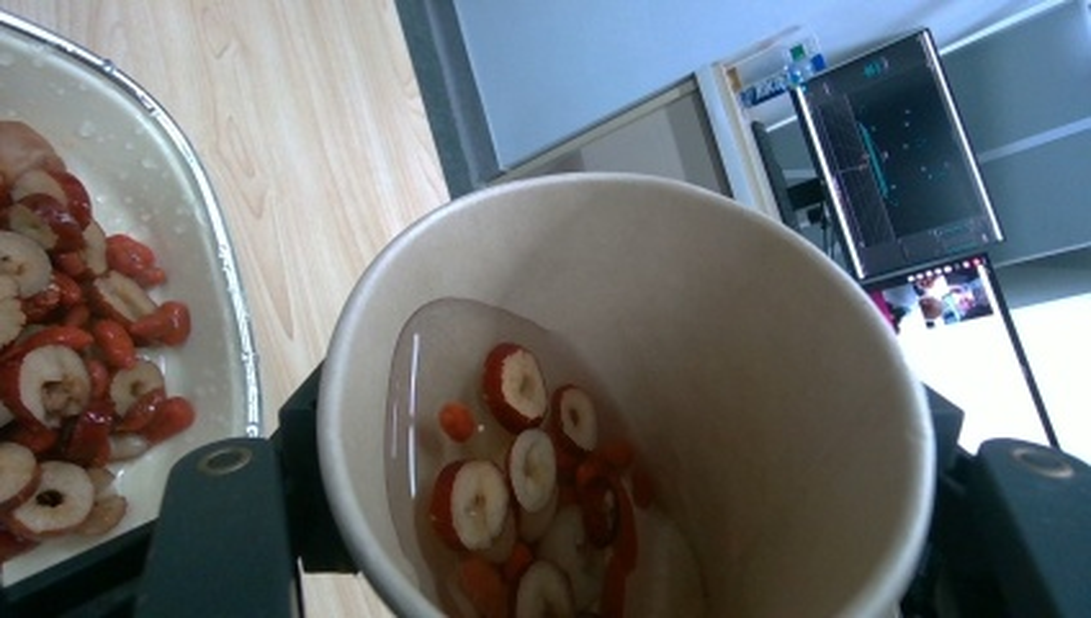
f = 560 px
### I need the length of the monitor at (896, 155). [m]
Roughly 0.590 m at its longest.

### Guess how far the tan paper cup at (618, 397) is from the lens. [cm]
The depth is 13.1 cm.

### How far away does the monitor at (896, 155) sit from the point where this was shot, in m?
It's roughly 1.501 m from the lens.

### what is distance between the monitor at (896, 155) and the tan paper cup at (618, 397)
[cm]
Roughly 171.5 cm.

